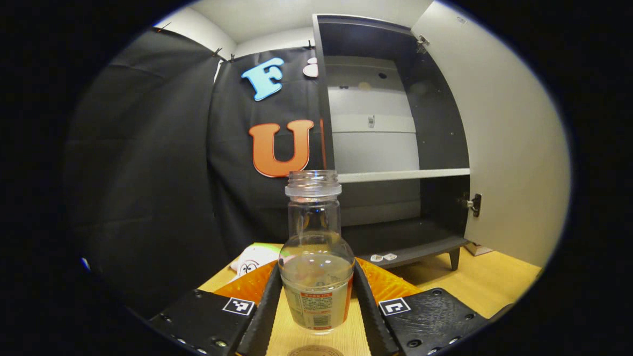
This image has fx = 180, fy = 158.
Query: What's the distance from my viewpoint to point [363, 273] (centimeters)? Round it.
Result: Point [363, 273] sits about 10 centimetres away.
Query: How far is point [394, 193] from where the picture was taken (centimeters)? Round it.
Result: About 52 centimetres from the camera.
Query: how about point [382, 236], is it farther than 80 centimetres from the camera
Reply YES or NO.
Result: NO
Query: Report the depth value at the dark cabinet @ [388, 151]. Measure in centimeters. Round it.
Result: That's 54 centimetres.
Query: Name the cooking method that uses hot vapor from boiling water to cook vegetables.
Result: Steaming
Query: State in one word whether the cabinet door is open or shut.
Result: Open
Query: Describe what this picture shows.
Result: A gripper holds a clear bottle with some liquid in it, in front of a dark cabinet and a black curtain-like backdrop decorated with colorful letters.
